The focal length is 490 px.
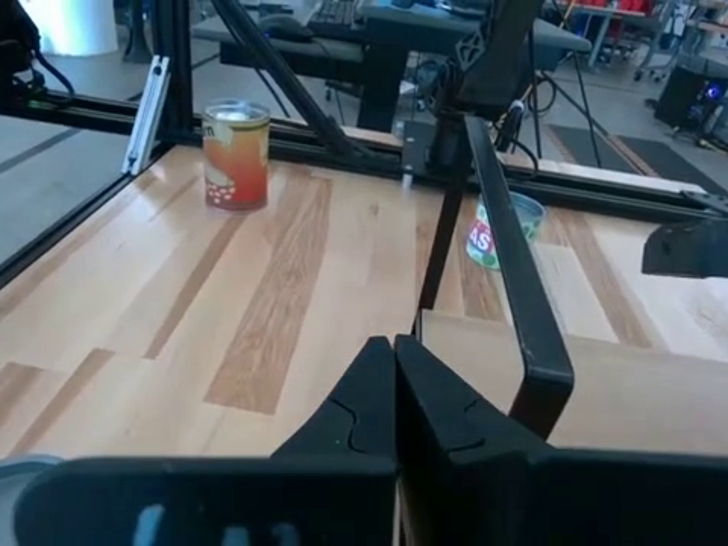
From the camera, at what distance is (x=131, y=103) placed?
69.4 centimetres

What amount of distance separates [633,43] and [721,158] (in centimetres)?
157.6

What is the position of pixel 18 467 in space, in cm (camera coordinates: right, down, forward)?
(-14.5, 8.2, 19.6)

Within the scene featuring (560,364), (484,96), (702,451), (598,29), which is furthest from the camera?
(598,29)

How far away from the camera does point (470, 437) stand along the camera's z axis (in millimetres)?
63

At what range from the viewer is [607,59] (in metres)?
5.246

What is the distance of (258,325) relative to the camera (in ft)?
1.240

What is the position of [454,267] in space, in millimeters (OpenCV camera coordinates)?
(89, -5, 495)

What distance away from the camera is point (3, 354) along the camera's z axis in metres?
0.312

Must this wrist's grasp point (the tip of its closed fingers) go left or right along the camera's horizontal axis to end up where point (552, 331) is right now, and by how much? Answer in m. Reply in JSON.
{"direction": "right", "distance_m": 0.041}

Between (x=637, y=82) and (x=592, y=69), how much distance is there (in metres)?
0.502

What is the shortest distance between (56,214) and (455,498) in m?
0.518

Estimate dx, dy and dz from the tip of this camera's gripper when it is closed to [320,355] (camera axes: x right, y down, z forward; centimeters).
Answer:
(-3.6, 4.1, 25.2)

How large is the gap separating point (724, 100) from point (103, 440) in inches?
219.83

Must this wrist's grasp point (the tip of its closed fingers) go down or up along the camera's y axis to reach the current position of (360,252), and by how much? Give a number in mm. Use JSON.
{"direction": "up", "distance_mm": 40}

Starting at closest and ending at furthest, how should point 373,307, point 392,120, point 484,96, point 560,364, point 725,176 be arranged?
1. point 560,364
2. point 373,307
3. point 484,96
4. point 392,120
5. point 725,176

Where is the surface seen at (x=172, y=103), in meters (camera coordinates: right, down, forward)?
(-0.250, -0.220, 0.625)

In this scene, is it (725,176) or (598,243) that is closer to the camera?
(598,243)

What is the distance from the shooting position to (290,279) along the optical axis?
43.5 centimetres

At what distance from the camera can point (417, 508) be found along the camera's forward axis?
0.077 m

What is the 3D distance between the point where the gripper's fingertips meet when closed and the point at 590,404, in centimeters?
23.6

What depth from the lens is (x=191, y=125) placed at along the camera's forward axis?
65.5 cm

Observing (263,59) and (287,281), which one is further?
(263,59)

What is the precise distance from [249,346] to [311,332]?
5.0cm

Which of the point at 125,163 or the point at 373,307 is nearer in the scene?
the point at 373,307

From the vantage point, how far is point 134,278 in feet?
1.317

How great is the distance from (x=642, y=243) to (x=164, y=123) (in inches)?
24.26
